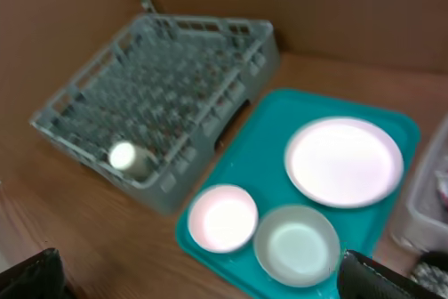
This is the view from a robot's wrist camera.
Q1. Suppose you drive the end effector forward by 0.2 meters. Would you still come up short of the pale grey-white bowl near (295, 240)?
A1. Yep.

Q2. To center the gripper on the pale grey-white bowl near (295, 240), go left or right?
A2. I'm going with right.

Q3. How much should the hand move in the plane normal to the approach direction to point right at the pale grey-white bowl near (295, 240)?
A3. Move 0.153 meters to the right and 0.242 meters down.

